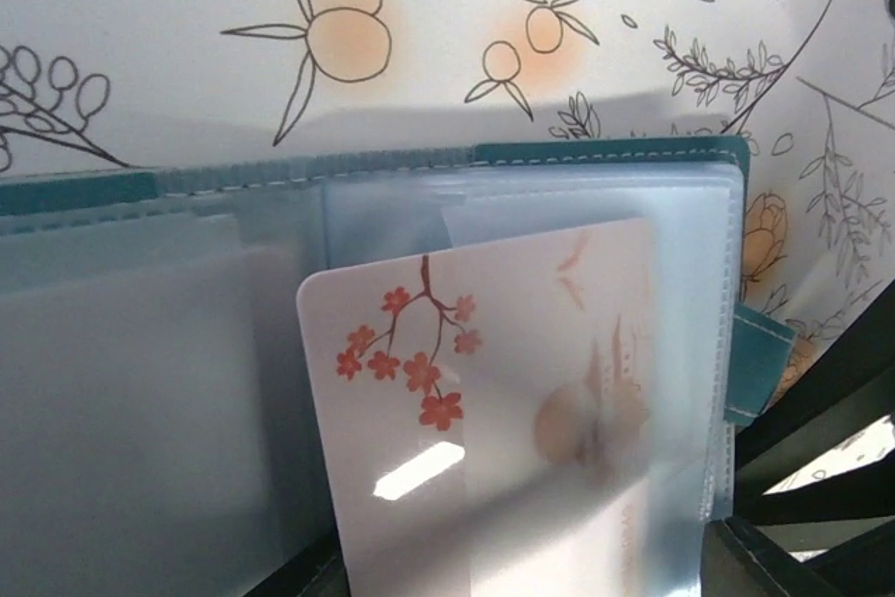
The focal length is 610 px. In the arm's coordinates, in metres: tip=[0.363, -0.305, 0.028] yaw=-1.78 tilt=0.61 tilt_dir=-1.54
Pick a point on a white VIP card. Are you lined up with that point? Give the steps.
White VIP card: at (482, 343)
Spot straight below the gripper: (543, 543)
Error right in the picture ≈ -0.008 m
Error up in the picture ≈ 0.035 m
Picture right, in the arm's axes = (cos(yaw), sin(yaw)) = (cos(-1.78), sin(-1.78)) = (-0.208, -0.978)
Picture up, in the arm's axes = (-sin(yaw), cos(yaw)) = (0.978, -0.208)
Move = error right × picture right + error up × picture up = -0.008 × (-0.208, -0.978) + 0.035 × (0.978, -0.208) = (0.036, 0.001) m
Goal = tip + move = (0.363, -0.305) + (0.036, 0.001) = (0.399, -0.304) m
Distance to move = √(0.036² + 0.001²) = 0.036 m
Lined up (within 0.02 m)? 0.036 ≥ 0.02, so no
